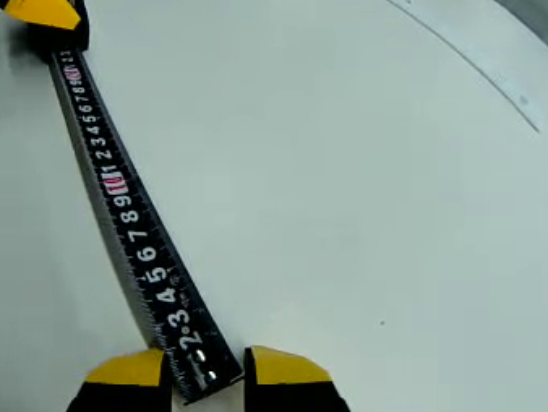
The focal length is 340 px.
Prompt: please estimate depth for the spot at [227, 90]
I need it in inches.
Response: 8.2 in

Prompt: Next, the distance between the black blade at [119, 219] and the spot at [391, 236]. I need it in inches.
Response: 5.4 in

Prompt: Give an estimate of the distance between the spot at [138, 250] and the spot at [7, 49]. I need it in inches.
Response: 8.9 in

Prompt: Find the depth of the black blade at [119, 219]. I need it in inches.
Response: 5.3 in

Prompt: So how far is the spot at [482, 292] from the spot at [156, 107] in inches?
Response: 8.8 in

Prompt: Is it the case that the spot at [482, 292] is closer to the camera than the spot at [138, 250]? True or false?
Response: False

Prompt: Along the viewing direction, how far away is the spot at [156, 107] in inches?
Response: 7.4 in

